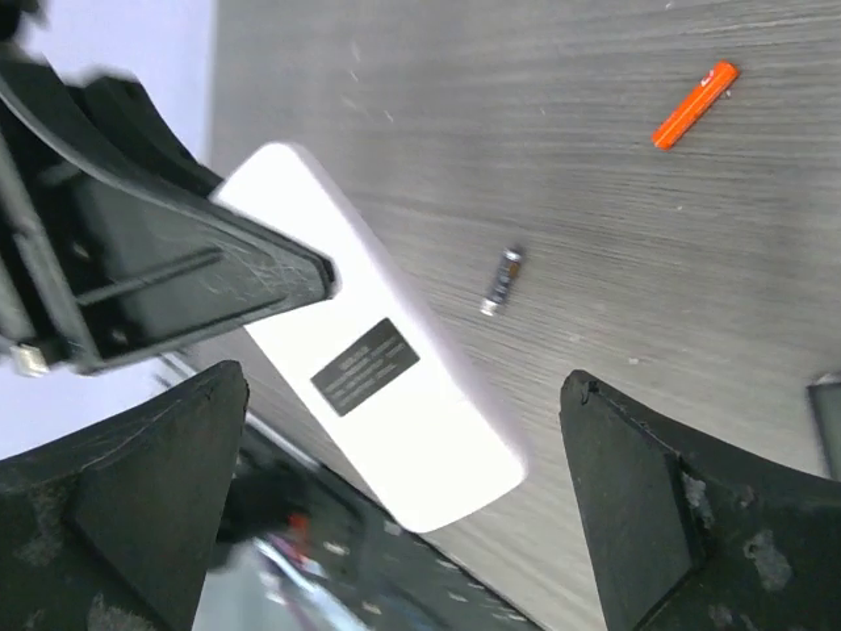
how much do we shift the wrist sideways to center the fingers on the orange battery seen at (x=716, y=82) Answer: Right: 13.5 centimeters.
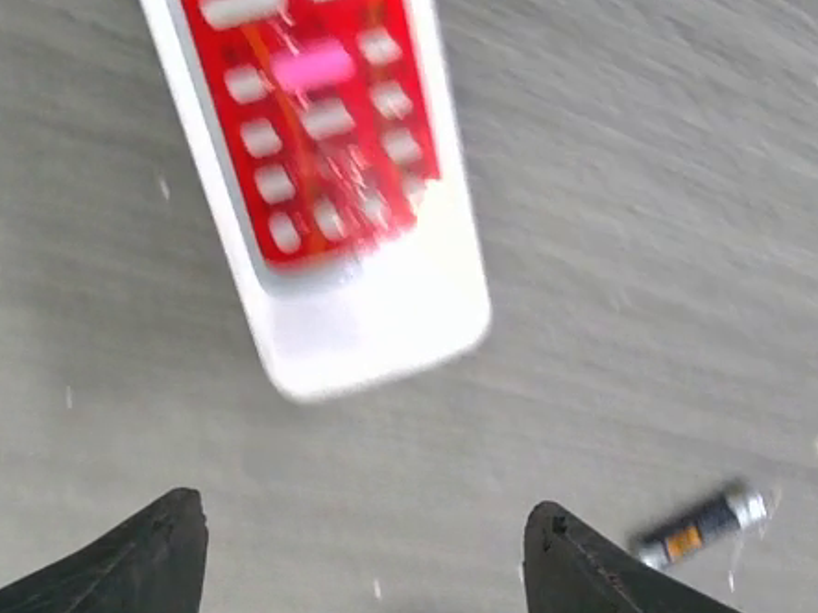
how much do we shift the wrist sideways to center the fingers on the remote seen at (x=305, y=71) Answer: Left: 1.1 centimeters.
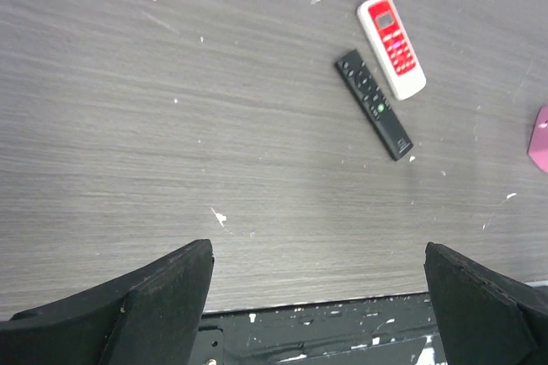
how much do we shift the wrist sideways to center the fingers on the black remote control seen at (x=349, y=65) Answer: Right: 3.6 centimeters.
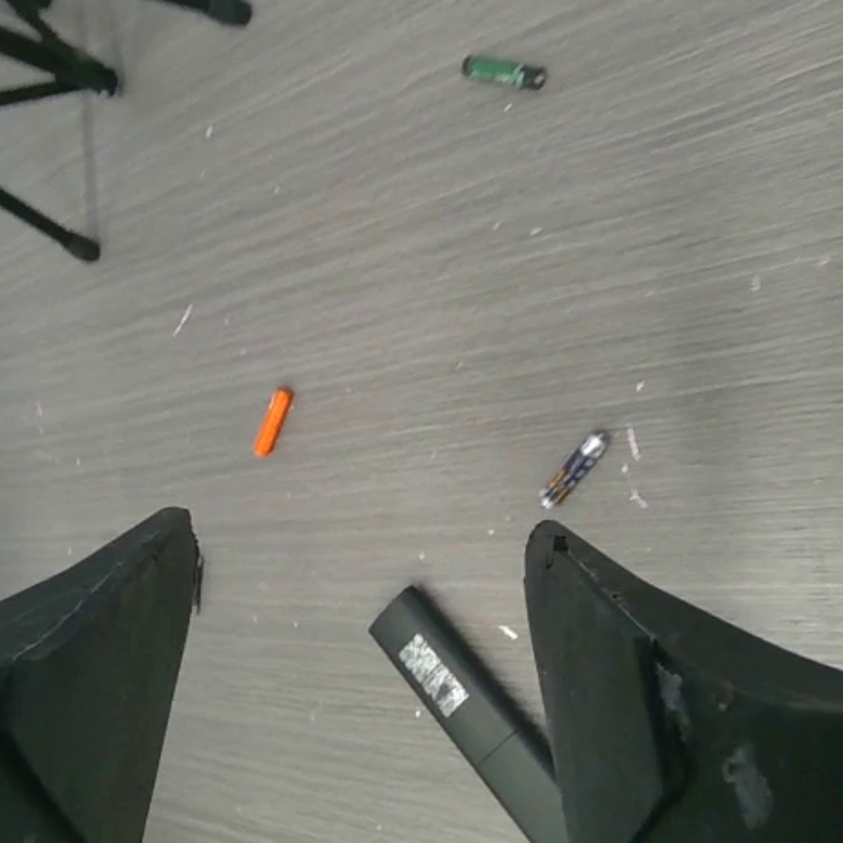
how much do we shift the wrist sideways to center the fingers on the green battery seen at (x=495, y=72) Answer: Right: 6.2 centimeters.
